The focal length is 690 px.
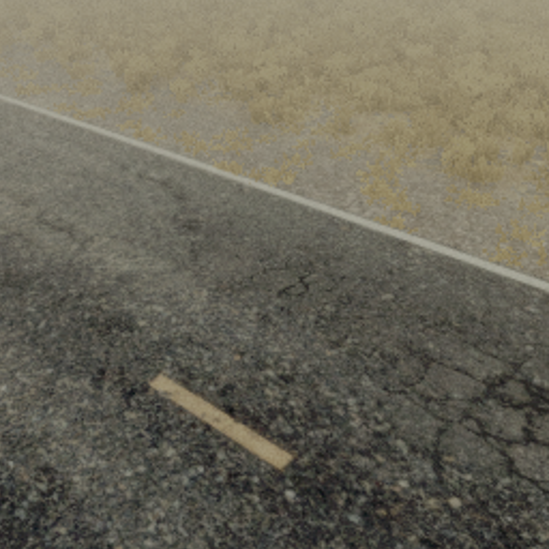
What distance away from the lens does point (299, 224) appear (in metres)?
9.14

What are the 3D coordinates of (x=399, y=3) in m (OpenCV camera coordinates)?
(3.03, -6.48, 16.29)

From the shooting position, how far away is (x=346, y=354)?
694 centimetres

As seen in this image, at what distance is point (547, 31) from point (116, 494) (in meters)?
11.9

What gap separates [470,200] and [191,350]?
4.55 meters

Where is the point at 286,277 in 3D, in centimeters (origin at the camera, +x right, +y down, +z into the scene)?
(16, 4, 815)

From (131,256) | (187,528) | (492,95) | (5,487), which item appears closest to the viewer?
(187,528)

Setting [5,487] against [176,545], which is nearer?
[176,545]

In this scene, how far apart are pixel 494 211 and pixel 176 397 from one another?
5095 millimetres

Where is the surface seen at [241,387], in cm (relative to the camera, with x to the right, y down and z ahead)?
(-31, 110, 675)

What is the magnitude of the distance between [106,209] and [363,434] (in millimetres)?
5513

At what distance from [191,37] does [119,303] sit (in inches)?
374

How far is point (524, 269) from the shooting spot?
8.07m

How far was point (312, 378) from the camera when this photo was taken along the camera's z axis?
6732mm

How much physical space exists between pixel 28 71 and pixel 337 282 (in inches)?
437

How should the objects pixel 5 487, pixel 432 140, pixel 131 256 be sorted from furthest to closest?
1. pixel 432 140
2. pixel 131 256
3. pixel 5 487

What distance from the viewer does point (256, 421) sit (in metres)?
6.37

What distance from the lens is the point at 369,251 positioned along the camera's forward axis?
845cm

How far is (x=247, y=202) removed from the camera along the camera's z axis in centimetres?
975

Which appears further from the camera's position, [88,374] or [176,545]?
[88,374]

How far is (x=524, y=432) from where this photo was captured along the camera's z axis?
5908mm

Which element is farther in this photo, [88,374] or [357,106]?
[357,106]

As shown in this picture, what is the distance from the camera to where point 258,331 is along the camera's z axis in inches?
291
